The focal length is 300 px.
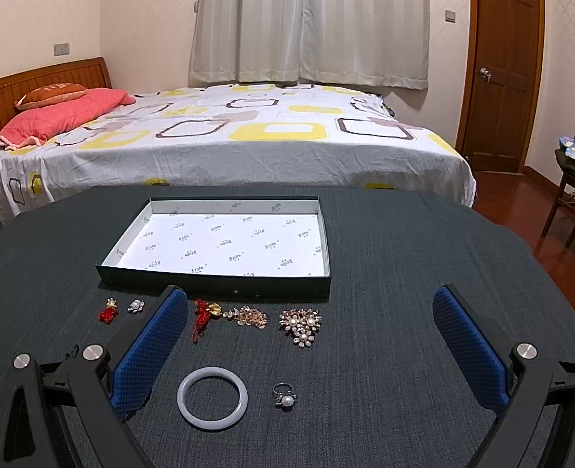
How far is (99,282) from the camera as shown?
38.2 cm

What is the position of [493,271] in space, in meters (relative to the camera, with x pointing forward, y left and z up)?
(0.383, -0.321, -0.068)

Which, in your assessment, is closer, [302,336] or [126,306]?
[302,336]

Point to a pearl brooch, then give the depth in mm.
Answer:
(301, 324), 321 mm

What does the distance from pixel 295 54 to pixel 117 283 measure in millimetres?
1852

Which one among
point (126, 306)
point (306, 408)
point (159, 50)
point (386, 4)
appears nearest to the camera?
point (306, 408)

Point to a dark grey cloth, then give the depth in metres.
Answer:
[407, 377], 0.264 metres

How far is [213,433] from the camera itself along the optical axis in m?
0.221

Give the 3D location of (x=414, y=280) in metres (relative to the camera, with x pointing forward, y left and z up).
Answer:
(0.388, -0.177, -0.068)

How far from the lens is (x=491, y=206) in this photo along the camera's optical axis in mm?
1610

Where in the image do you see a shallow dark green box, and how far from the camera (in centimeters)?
[215,282], 35.7 centimeters

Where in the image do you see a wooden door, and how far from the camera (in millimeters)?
(504, 63), 1551 millimeters

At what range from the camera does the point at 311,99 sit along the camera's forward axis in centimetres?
131.3

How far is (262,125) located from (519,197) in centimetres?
201.8

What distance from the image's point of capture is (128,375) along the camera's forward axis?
0.069 meters

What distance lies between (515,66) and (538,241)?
1.446 m

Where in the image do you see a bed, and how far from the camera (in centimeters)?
(224, 135), 76.0 centimeters

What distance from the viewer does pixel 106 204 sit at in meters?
0.610

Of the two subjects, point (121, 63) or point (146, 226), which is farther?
point (121, 63)

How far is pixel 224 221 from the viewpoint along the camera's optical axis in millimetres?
520

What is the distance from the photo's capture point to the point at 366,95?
5.449 feet

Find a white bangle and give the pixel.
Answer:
(212, 397)

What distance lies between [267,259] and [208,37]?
1.910 meters
